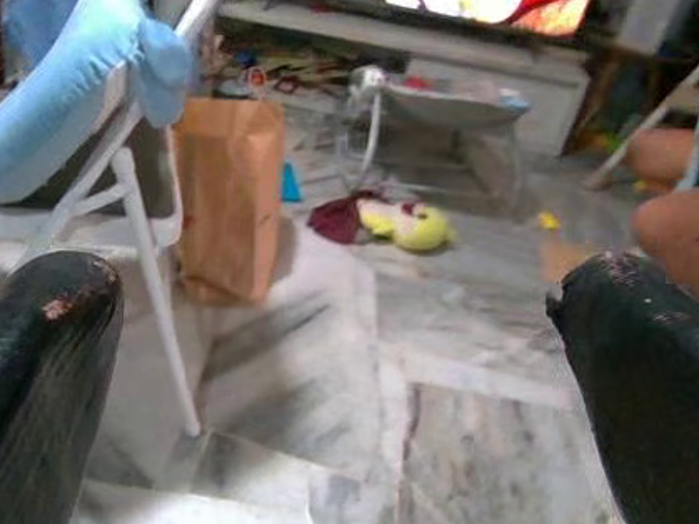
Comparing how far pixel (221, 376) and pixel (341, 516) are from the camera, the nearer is pixel (341, 516).
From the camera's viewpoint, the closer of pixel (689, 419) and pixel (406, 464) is pixel (689, 419).
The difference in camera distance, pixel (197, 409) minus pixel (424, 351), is -0.248 meters.
